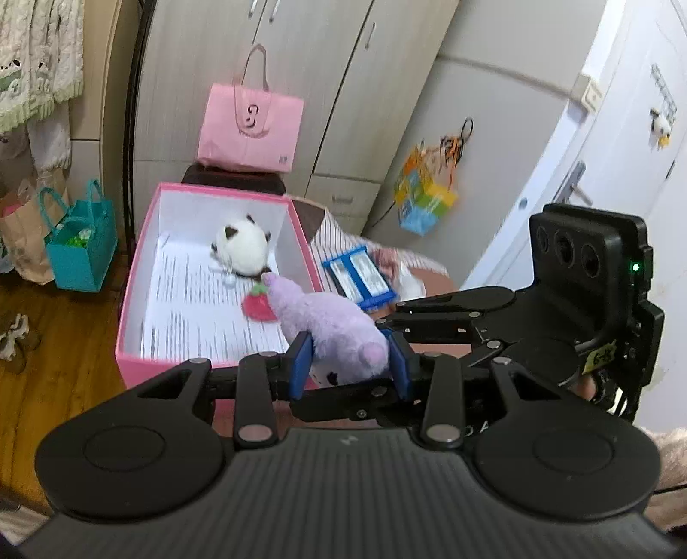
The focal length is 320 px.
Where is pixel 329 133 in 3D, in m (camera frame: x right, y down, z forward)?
(-0.068, -0.502, 1.156)

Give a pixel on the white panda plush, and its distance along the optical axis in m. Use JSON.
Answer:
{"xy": [242, 247], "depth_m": 0.432}

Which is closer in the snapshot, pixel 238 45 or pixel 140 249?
pixel 140 249

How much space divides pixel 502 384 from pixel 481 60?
1202 millimetres

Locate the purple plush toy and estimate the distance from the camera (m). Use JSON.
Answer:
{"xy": [330, 326], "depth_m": 0.140}

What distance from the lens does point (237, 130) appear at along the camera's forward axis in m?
0.90

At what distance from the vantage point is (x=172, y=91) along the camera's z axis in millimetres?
813

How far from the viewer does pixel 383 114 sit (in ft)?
3.87

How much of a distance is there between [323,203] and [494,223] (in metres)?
0.75

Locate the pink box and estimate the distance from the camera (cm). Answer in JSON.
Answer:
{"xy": [132, 275], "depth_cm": 26.4}

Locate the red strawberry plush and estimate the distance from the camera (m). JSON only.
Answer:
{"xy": [257, 305], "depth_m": 0.400}

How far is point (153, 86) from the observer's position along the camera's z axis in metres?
0.77

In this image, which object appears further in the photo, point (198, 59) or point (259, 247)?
point (198, 59)

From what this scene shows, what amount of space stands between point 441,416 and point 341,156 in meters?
1.27

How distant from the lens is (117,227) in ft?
3.65

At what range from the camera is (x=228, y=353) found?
14.11 inches

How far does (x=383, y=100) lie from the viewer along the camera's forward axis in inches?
44.56

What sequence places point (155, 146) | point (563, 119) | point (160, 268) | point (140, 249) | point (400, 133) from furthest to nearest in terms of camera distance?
point (400, 133), point (155, 146), point (563, 119), point (160, 268), point (140, 249)

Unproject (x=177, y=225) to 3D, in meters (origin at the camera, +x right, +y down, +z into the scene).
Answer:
(-0.256, -0.060, 0.437)

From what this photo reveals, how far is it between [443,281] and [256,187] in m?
0.65

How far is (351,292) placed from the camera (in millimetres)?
505

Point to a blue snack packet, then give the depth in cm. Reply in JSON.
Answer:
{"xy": [358, 280], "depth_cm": 52.1}
